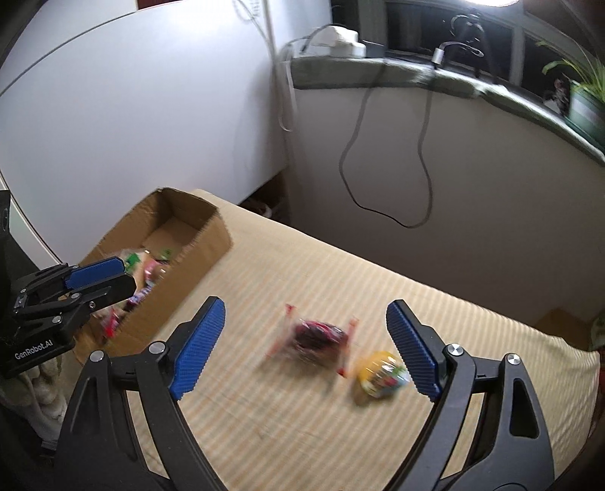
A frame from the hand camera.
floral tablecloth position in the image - Not visible.
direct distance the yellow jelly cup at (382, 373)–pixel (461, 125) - 43 cm.
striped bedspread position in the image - (321, 415)
